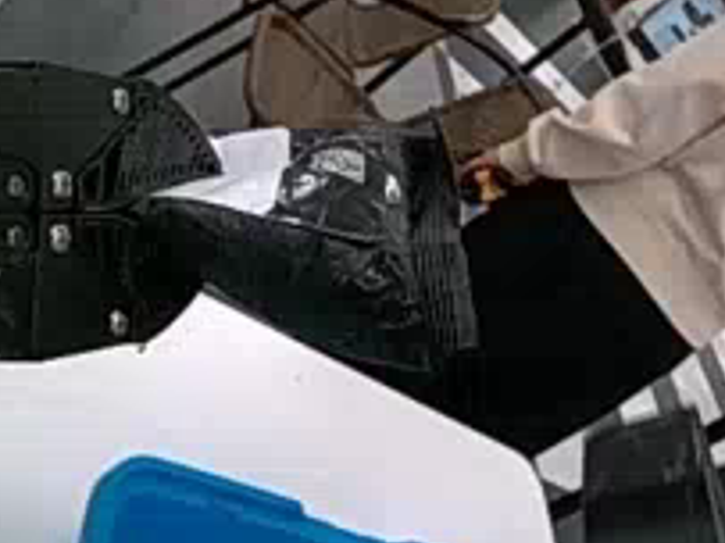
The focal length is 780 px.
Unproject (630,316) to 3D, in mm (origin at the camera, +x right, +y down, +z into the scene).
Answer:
(382, 64, 1071)

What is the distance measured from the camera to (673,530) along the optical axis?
14.0 cm

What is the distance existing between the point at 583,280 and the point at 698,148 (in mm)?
244

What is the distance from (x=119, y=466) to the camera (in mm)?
381

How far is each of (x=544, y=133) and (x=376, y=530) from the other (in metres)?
0.68

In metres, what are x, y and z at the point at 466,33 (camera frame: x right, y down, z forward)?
(0.244, -0.559, 1.764)

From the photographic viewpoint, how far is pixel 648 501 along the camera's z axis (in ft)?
0.47

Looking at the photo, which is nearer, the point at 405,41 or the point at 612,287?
the point at 612,287

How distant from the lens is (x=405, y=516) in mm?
617

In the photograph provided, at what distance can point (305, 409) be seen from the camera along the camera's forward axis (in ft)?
1.97

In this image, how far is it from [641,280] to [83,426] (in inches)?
31.69

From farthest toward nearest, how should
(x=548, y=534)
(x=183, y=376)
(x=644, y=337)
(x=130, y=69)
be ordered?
(x=130, y=69) > (x=644, y=337) > (x=548, y=534) > (x=183, y=376)

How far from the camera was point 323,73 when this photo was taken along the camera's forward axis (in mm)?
1723

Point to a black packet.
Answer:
(369, 244)

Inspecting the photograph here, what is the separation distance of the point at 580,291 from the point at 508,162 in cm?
21.9

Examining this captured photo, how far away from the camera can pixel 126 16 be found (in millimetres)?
2035

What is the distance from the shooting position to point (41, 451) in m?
0.44

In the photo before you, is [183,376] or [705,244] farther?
[705,244]
